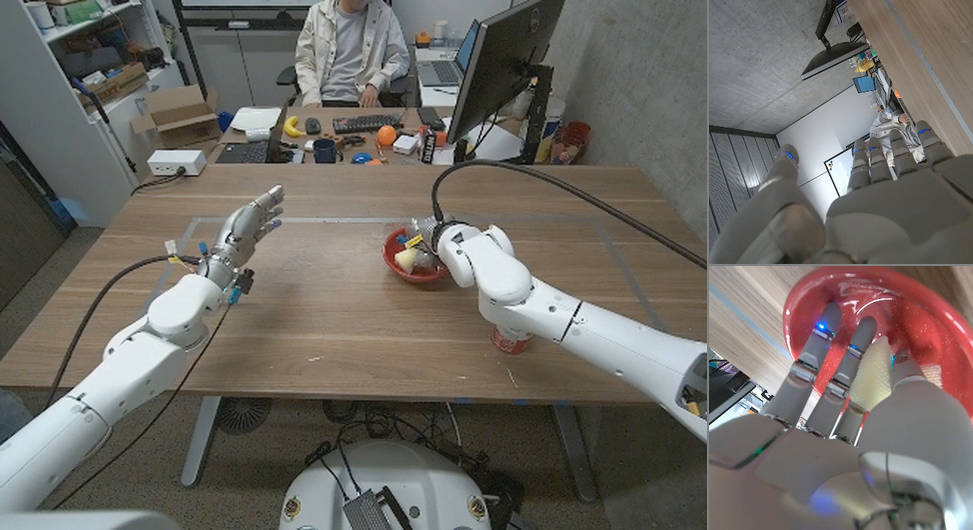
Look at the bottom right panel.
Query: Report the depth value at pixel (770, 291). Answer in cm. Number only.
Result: 19.3
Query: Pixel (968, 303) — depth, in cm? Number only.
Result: 9.3
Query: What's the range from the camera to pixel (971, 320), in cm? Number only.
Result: 9.9
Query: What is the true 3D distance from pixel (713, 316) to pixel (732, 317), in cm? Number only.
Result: 5.8
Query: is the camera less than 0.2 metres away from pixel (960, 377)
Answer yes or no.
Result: Yes
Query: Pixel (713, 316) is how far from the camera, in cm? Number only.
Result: 31.6
